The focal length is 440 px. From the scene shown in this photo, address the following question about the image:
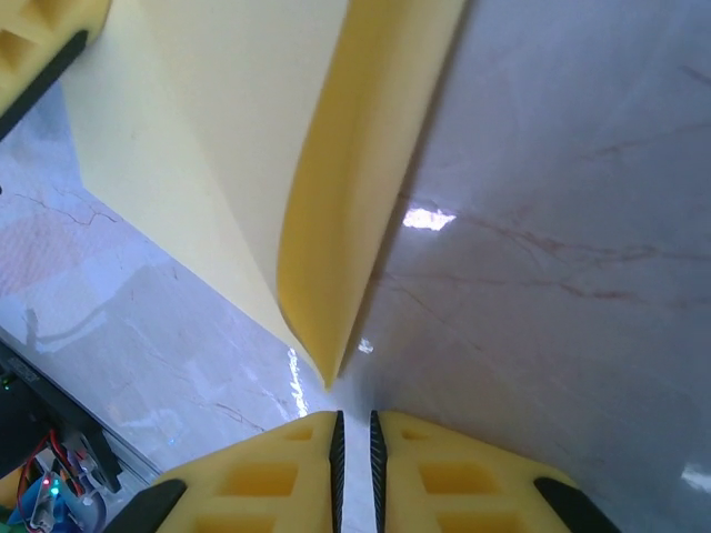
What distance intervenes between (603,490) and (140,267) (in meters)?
0.13

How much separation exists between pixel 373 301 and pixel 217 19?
5.4cm

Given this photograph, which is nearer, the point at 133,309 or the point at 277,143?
the point at 277,143

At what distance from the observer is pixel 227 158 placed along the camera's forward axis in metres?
0.08

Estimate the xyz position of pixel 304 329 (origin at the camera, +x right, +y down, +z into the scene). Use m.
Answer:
(-0.010, 0.013, 0.094)

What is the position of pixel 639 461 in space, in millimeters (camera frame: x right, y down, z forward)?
(41, 27, 61)

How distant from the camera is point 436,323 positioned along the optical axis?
7.2 centimetres

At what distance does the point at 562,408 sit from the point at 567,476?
0.46 inches

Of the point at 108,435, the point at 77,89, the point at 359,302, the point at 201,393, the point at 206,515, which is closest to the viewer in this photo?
the point at 206,515

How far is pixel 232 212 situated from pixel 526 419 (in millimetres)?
67

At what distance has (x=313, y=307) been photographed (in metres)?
0.09

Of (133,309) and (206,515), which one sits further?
(133,309)

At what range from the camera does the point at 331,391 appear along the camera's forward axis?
0.10 m

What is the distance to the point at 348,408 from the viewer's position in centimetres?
9.9

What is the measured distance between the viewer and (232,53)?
71 mm

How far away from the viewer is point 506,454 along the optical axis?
0.07 meters

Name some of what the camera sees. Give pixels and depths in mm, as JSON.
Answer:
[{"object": "sheet", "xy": [322, 223], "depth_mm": 76}]

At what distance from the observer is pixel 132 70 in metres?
0.09
